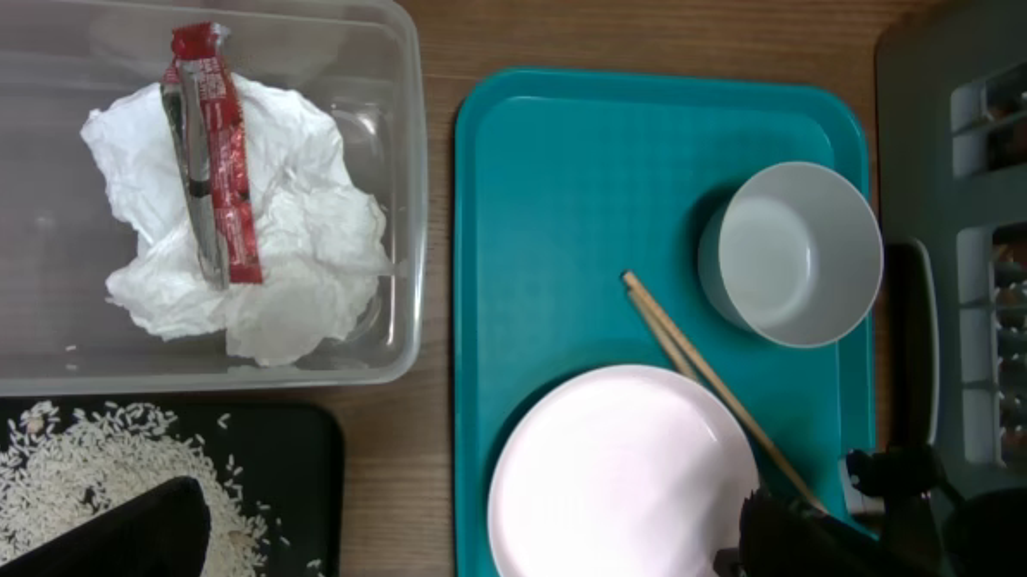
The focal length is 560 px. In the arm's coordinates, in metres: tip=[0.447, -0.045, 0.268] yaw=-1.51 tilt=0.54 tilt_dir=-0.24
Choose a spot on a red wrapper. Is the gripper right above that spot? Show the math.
Red wrapper: at (197, 40)
Spot straight below the gripper: (402, 386)
Offset right in the picture ≈ -0.101 m
Offset up in the picture ≈ 0.164 m
Picture right, in the arm's axes = (cos(yaw), sin(yaw)) = (cos(-1.51), sin(-1.51)) = (0.061, -0.998)
Picture up, in the arm's axes = (-sin(yaw), cos(yaw)) = (0.998, 0.061)
Move = offset right * picture right + offset up * picture up = -0.101 * (0.061, -0.998) + 0.164 * (0.998, 0.061) = (0.158, 0.111) m
New position = tip + move = (0.447, -0.045) + (0.158, 0.111) = (0.605, 0.066) m
Distance to move = sqrt(0.158^2 + 0.111^2) = 0.193 m
Lined up (within 0.02 m)? 0.193 >= 0.02, so no
